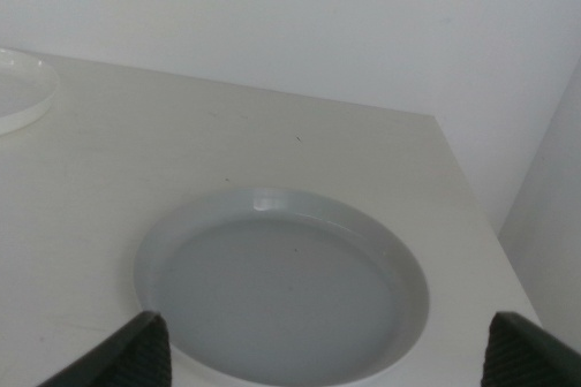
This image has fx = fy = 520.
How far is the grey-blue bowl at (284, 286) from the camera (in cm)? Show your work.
Real size ~ 18.5 cm
Edges: (135, 266), (428, 308)
Size in pixels = sqrt((428 - 135)**2 + (308 - 266)**2) = 296 px
Distance = focal length * real size / size in pixels = 520 * 18.5 / 296 = 32.5 cm
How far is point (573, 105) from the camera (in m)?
0.618
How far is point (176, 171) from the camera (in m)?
0.441
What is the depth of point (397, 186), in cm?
48.1
